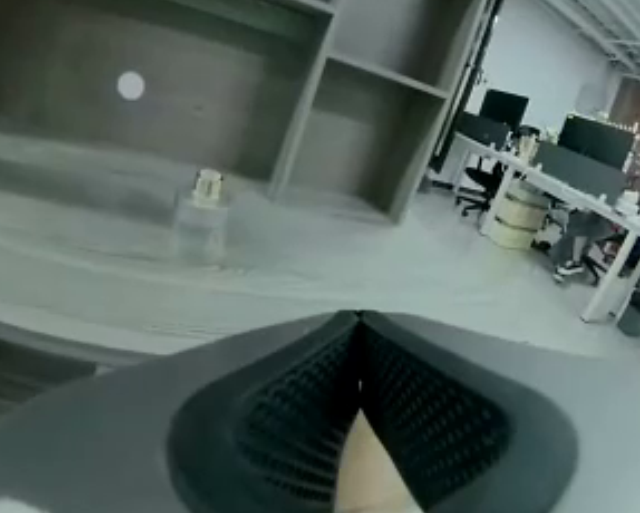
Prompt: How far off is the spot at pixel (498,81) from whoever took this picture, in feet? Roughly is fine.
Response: 10

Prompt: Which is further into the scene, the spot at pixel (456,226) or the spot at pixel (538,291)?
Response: spot at pixel (456,226)

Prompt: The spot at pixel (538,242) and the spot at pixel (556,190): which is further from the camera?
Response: spot at pixel (538,242)

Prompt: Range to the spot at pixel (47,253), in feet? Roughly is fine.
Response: 1

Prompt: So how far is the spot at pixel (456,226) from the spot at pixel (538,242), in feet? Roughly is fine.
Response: 3

